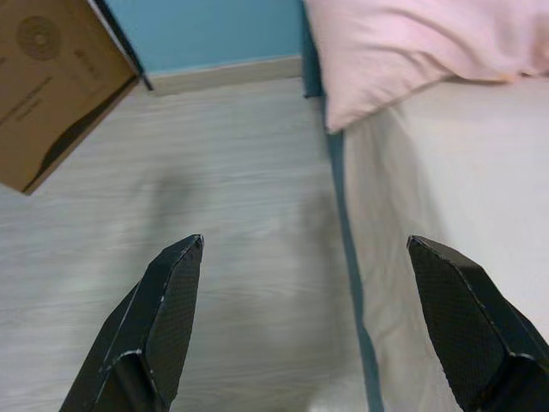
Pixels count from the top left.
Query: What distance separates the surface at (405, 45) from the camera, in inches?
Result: 13.8 in
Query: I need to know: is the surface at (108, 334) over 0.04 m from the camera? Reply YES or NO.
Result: YES
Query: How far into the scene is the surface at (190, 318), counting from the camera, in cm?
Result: 9.3 cm
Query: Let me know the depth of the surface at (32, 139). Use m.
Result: 0.842 m
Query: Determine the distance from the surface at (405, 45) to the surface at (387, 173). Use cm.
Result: 13.7 cm
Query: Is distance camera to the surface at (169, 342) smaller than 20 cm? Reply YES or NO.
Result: YES
